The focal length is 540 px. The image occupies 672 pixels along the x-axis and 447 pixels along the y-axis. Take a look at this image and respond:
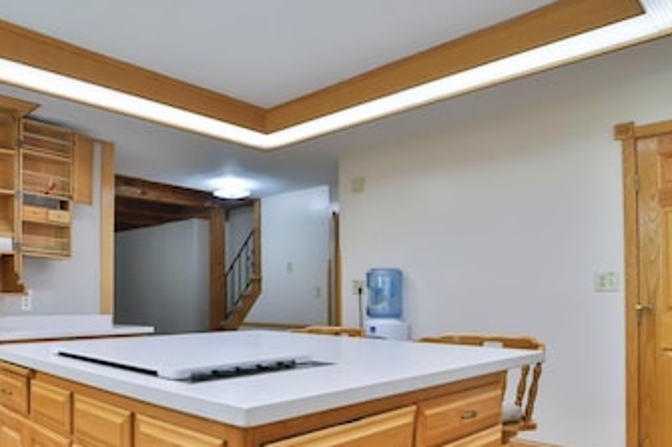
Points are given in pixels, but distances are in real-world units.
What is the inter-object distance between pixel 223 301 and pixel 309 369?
5.92m

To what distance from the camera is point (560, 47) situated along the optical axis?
2898mm

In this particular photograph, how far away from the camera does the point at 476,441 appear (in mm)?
1763

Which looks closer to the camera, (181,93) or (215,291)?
(181,93)

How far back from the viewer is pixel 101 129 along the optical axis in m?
3.79

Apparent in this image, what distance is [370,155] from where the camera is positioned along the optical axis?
4.74 meters

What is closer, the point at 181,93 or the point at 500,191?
the point at 181,93

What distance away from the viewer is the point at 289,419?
3.53 ft

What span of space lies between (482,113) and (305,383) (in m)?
3.23

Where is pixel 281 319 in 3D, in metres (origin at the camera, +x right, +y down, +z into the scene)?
(-0.79, 1.35, 7.38)

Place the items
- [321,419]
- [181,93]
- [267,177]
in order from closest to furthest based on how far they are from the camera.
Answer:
[321,419]
[181,93]
[267,177]

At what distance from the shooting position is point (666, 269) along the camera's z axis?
352 cm

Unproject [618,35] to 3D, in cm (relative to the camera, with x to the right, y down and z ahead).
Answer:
(119, -80, 283)

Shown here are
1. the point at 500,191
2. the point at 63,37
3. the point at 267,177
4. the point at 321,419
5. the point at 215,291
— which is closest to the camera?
the point at 321,419

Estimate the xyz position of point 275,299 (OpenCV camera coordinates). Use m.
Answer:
(-0.89, 1.09, 7.52)

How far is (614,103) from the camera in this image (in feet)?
12.3

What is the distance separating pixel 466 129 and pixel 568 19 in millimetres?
1498

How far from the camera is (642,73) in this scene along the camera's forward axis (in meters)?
3.62

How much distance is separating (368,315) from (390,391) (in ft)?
10.2

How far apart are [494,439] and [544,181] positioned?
2.40 metres

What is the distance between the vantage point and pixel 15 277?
3334 mm

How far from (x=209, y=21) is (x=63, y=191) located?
1.91 m

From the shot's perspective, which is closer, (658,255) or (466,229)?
(658,255)
